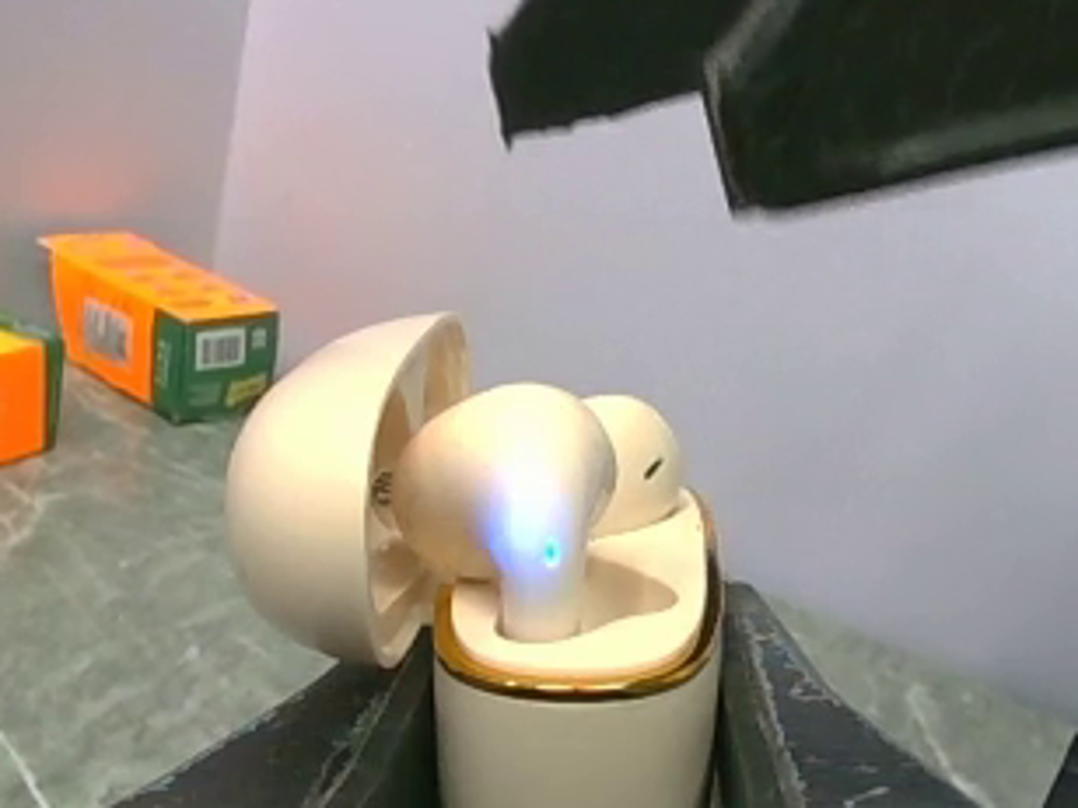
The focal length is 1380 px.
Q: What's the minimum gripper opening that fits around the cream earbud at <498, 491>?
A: 1.6 centimetres
